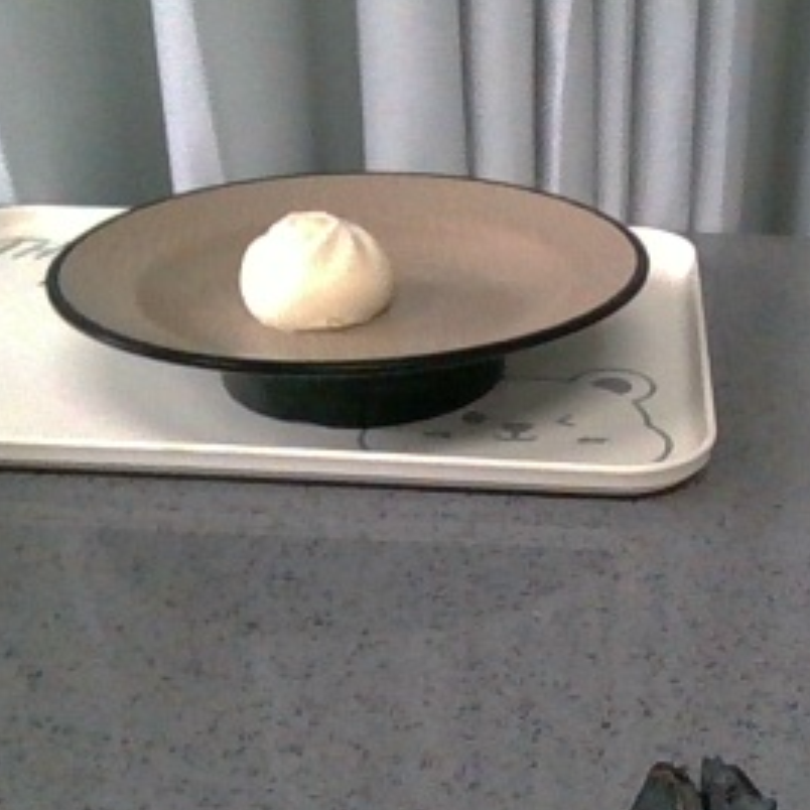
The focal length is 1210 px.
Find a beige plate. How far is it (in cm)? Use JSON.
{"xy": [503, 267], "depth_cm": 52.1}
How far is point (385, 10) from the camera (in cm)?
62.9
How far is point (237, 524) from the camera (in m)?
0.393
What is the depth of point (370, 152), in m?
0.689
